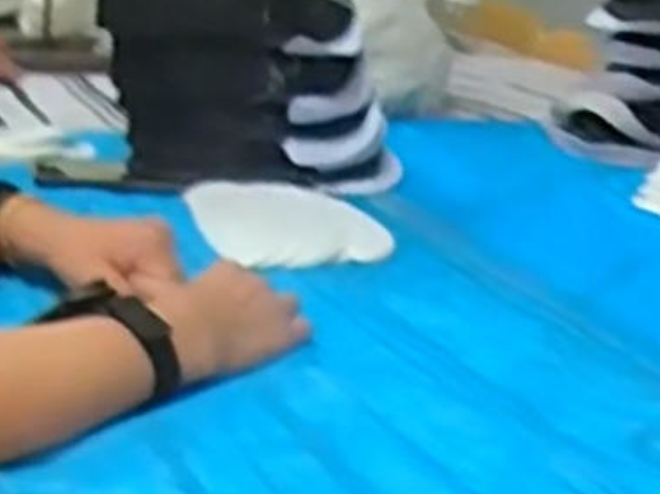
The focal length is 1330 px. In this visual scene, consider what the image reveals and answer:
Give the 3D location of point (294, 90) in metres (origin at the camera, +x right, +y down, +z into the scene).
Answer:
(-0.033, -0.147, 1.247)

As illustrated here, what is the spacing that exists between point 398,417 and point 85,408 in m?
0.196

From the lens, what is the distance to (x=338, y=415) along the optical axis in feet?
2.700

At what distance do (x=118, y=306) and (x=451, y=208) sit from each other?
0.549m

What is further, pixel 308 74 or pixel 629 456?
pixel 308 74

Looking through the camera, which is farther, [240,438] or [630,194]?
[630,194]

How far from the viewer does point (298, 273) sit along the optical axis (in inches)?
41.46

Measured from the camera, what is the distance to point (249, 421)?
0.801 metres

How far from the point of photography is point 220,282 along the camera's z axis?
889 millimetres

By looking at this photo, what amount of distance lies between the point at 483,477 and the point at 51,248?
35.3 cm

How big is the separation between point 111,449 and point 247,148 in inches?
21.45

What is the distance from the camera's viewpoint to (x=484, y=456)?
2.594 ft

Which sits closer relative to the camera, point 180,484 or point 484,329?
point 180,484

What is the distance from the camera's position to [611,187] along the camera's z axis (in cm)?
140.6

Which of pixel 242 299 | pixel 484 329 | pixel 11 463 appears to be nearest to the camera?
pixel 11 463

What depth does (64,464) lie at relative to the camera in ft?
2.358

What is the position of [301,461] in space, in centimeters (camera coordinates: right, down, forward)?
(-1.6, 12.2, 76.5)

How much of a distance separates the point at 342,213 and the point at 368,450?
433 millimetres

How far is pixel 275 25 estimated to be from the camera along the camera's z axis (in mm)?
1216

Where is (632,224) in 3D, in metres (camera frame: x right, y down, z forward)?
(0.288, -0.022, 1.282)

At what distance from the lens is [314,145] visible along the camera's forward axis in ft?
4.215

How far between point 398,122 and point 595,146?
0.230 m

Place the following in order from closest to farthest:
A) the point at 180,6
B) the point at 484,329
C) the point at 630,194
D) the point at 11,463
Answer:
the point at 11,463 → the point at 484,329 → the point at 180,6 → the point at 630,194
